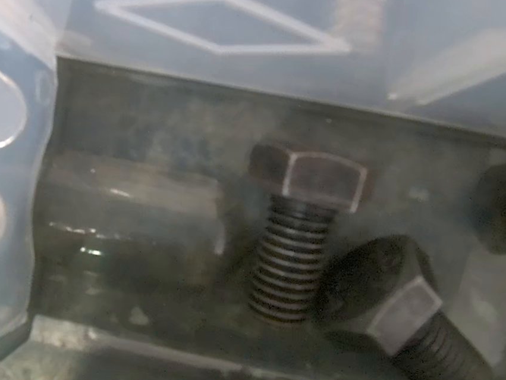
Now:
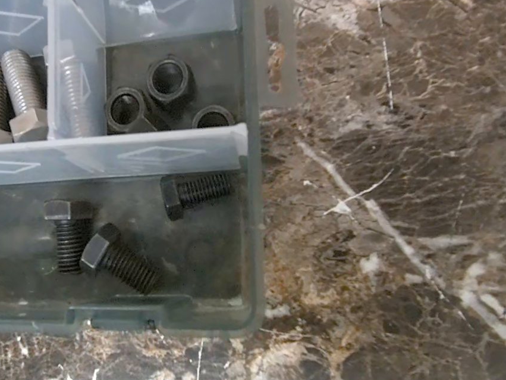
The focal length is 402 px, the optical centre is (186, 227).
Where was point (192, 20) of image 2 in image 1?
out of view
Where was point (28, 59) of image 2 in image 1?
out of view
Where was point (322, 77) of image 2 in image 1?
out of view
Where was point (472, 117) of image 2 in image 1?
out of view
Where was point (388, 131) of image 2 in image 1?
out of view
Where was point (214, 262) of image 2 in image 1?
out of view
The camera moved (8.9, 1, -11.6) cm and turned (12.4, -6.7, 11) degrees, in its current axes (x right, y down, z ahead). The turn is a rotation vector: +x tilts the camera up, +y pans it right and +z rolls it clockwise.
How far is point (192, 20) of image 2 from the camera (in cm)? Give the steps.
Same point in image 1: out of view, so can't triangulate
Estimated depth ≈ 18.7 cm
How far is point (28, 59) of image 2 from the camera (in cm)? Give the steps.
Same point in image 1: out of view, so can't triangulate
Estimated depth ≈ 20.7 cm
